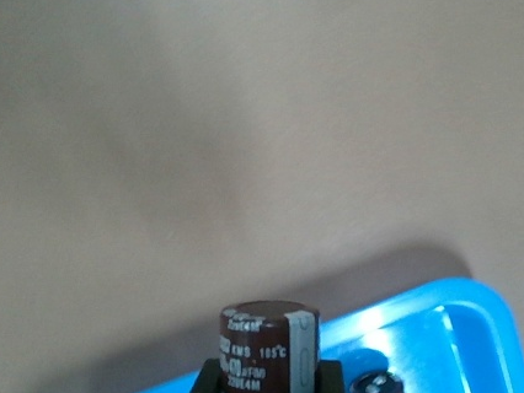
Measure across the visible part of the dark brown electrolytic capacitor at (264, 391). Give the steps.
Real span ≈ 2.7 cm
Edge pixels: (222, 391), (315, 391)
Span in the image = 315 - 222 = 93 px
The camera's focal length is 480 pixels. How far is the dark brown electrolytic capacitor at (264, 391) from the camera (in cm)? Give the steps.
Depth = focal length · real span / span in the image = 480 · 2.7 / 93 = 13.9 cm
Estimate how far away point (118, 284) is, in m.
0.24
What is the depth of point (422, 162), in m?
0.25
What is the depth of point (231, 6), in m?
0.22
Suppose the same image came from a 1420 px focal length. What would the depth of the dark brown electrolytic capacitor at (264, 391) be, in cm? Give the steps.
Depth = focal length · real span / span in the image = 1420 · 2.7 / 93 = 41.2 cm
